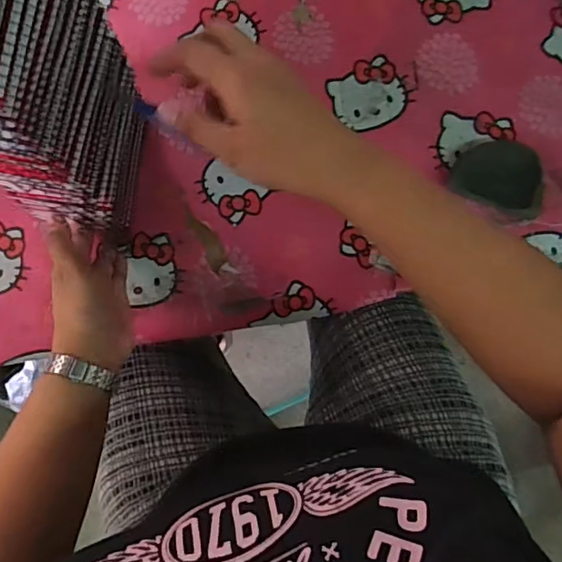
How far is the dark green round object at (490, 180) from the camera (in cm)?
53.2
